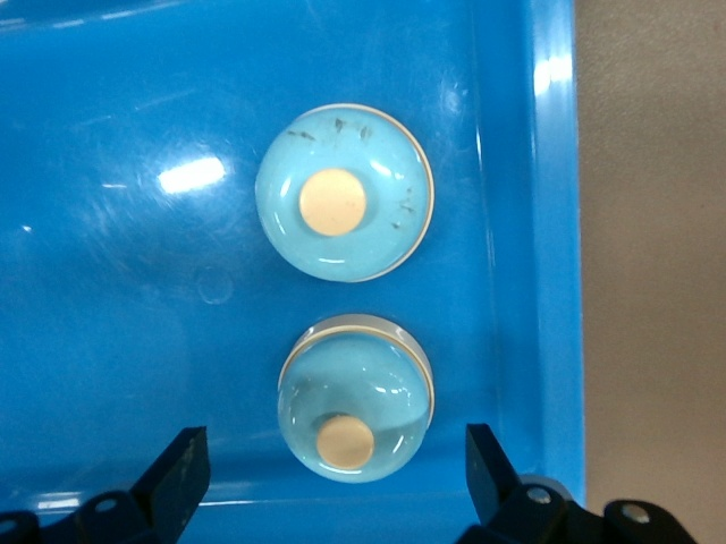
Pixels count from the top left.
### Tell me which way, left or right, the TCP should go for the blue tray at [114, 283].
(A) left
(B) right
(A) left

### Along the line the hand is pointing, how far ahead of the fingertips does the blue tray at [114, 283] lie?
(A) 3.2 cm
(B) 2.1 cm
(A) 3.2 cm

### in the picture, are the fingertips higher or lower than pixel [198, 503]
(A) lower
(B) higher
(B) higher

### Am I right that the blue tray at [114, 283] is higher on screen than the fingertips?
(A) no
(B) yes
(B) yes

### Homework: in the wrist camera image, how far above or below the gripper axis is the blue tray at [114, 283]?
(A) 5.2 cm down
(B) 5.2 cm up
(B) 5.2 cm up

